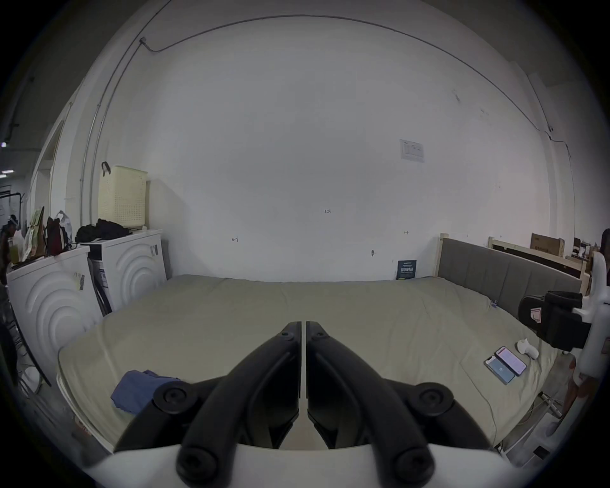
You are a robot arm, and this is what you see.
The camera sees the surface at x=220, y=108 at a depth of 41 inches.
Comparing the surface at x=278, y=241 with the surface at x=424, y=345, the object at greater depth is the surface at x=278, y=241.
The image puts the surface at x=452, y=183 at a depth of 46 inches.
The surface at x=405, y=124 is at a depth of 43 inches.
